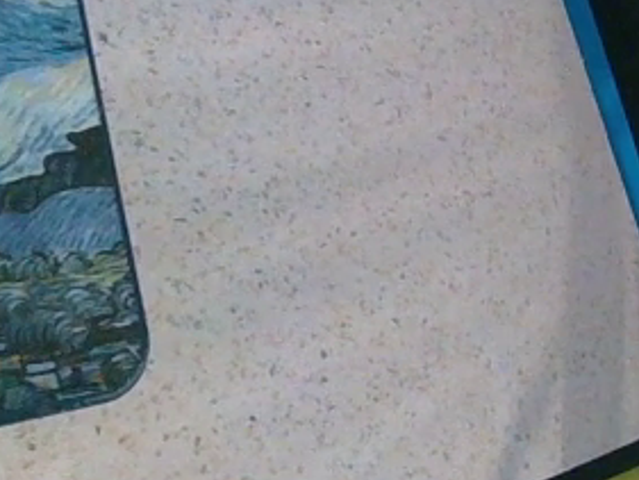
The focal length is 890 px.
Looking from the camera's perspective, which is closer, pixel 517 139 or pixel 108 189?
pixel 108 189

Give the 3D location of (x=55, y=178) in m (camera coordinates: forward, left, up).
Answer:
(0.208, 0.059, 0.014)

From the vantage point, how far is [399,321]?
1.311 ft

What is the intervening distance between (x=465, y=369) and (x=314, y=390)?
0.104 m

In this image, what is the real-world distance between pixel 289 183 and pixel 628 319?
0.303m

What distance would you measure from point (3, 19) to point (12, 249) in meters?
0.053

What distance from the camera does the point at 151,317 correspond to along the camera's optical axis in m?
0.307

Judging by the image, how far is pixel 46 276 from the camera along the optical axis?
20.0 cm

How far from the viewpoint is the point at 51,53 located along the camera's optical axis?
0.215 meters

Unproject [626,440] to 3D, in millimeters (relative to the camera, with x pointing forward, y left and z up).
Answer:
(528, -191, -124)

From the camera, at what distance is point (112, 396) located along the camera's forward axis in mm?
205

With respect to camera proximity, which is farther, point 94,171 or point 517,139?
point 517,139

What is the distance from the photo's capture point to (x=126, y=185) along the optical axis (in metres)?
0.313

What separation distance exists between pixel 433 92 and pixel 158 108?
181 millimetres

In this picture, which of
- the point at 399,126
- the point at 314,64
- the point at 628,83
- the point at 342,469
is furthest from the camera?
the point at 628,83

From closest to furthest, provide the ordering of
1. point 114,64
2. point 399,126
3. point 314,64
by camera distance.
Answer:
point 114,64 → point 314,64 → point 399,126

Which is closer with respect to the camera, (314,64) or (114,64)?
(114,64)

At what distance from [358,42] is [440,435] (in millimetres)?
190

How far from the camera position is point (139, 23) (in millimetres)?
336

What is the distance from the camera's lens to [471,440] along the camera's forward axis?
0.415 m

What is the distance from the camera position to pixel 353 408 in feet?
1.195

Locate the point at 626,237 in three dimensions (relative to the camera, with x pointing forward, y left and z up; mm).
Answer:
(596, -213, 2)

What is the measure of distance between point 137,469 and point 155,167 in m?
0.106
